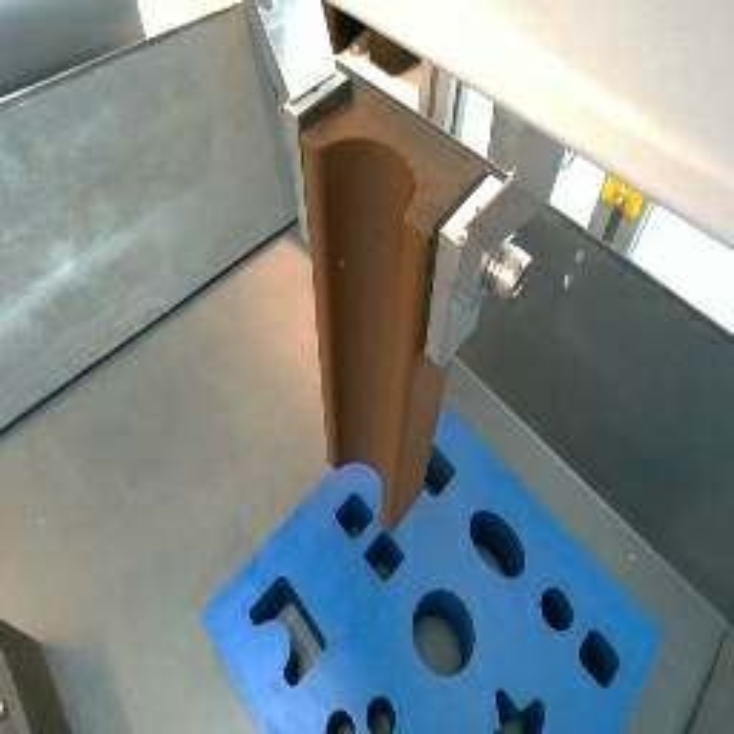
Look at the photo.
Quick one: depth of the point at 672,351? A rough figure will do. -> 33 centimeters.
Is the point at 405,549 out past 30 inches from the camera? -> No.
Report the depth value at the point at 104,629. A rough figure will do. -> 36 centimeters.
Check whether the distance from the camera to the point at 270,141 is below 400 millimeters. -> No.
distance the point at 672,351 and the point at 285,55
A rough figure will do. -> 33 centimeters.
